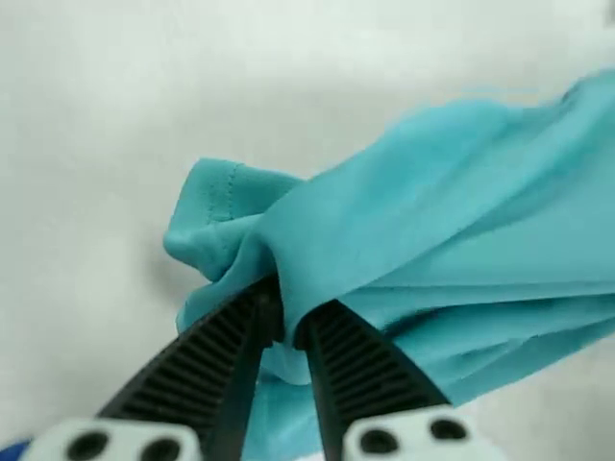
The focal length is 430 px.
Identify whichever of the point at 461,393 and the point at 115,429 lies farther from the camera. Answer in a sentence.
The point at 461,393 is further away.
Guess how far the point at 170,173 is from the lens. Tell me briefly.
Roughly 213mm from the viewpoint.
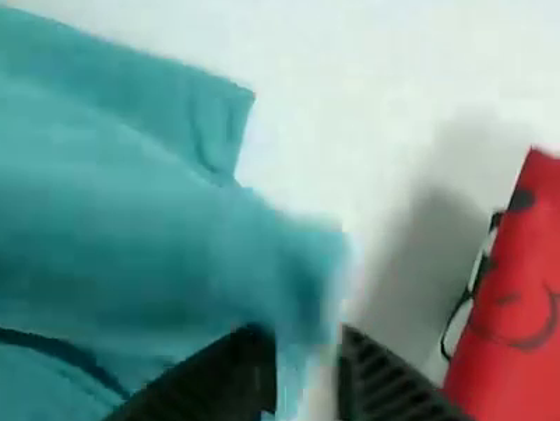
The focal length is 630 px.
Identify whichever of the point at 366,73 and the point at 129,385 lies farther from the camera. Answer in a sentence.
The point at 366,73 is further away.
Guess how far the point at 328,362 is from the lens. Tell me briefly.
Roughly 213mm from the viewpoint.
